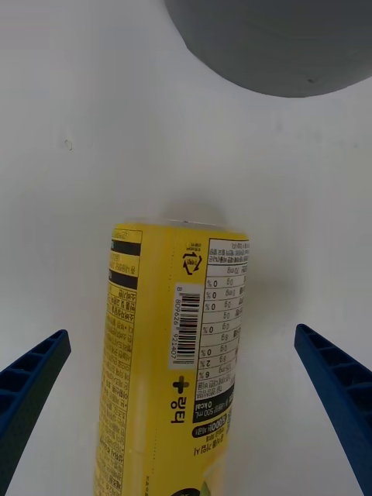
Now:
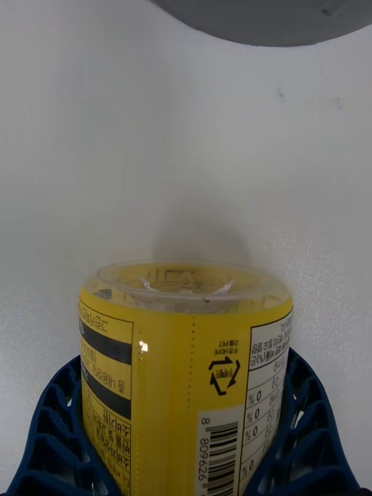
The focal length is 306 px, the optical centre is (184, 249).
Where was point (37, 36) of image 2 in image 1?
[120, 73]
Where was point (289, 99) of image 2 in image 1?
[286, 132]
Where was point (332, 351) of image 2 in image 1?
[305, 310]
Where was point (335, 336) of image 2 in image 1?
[308, 299]
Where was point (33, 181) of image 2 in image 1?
[104, 170]
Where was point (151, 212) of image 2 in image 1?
[185, 199]
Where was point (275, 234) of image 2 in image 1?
[270, 222]
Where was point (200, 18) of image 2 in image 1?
[231, 74]
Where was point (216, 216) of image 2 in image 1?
[230, 206]
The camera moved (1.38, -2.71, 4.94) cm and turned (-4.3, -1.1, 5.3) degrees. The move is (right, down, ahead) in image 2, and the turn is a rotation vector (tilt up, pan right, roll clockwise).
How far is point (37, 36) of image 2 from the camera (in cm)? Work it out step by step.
Match in image 1: (120, 73)
Lens distortion: small
With the camera's turn undone = (120, 73) rotated by (4.3, 1.1, -5.3) degrees = (106, 49)
Shift in x = 106 - 37 = 69 px
Pixels from centre = 106 - 184 = -78 px
Depth = (focal length * move right - pixels from centre * move ahead) / shift = (306 * 1.38 - (-78) * 4.94) / 69 = (422.28 - (-385.32)) / 69 = 807.6 / 69 = 11.7 cm
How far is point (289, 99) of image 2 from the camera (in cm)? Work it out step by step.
Match in image 1: (286, 132)
Lens distortion: small
With the camera's turn undone = (286, 132) rotated by (4.3, 1.1, -5.3) degrees = (283, 94)
Shift in x = 283 - 289 = -6 px, too small to triangulate
Depth by eye ≈ 11.8 cm
